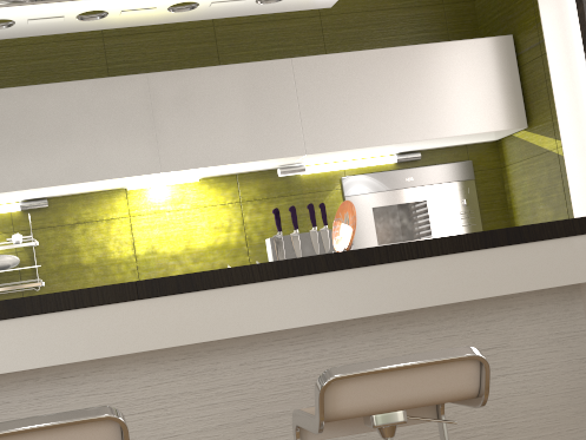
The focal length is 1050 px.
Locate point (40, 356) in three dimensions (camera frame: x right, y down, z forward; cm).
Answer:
(-68, 37, 276)

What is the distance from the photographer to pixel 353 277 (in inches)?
119

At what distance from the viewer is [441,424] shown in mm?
2758

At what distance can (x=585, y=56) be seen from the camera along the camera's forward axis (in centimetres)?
471

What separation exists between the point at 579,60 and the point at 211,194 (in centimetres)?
172

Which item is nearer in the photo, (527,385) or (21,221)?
(527,385)

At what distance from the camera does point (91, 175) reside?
14.2ft

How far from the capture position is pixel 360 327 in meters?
3.23

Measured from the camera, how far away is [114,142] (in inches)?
172

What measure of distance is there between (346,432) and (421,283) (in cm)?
56

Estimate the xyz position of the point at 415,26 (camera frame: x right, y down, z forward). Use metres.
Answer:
(0.58, -0.93, 5.17)

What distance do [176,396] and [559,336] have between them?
1248 mm

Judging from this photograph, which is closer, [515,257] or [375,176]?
[515,257]

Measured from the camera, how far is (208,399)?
10.1 feet

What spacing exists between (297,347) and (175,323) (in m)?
0.46

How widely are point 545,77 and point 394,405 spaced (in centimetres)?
270

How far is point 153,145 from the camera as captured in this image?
4.42m

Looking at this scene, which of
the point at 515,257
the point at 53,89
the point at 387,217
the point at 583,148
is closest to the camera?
the point at 515,257

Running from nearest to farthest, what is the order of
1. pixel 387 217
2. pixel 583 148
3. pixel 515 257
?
pixel 515 257, pixel 583 148, pixel 387 217

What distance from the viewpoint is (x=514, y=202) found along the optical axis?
202 inches

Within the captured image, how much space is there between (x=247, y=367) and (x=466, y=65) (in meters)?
2.26

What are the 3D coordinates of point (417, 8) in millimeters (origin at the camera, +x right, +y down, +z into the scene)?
(597, -1016, 5188)

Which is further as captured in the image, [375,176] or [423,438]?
[375,176]
